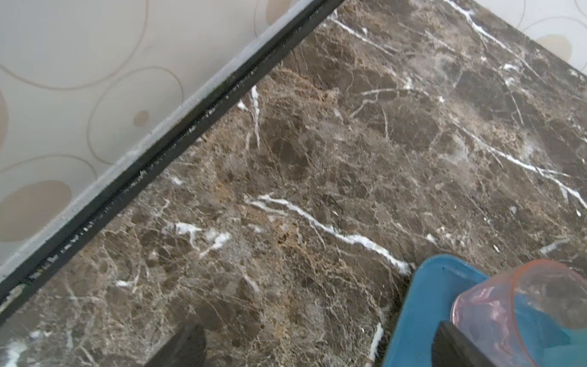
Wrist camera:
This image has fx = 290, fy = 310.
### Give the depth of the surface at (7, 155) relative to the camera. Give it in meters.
Approximately 0.213 m.

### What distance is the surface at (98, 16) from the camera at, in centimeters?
Approximately 20.7 cm.

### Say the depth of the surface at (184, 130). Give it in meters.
Approximately 0.328 m.

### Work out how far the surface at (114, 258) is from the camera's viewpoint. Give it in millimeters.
Approximately 232 mm.

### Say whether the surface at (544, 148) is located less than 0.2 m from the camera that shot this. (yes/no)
No.

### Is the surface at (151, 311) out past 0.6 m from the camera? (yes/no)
No.

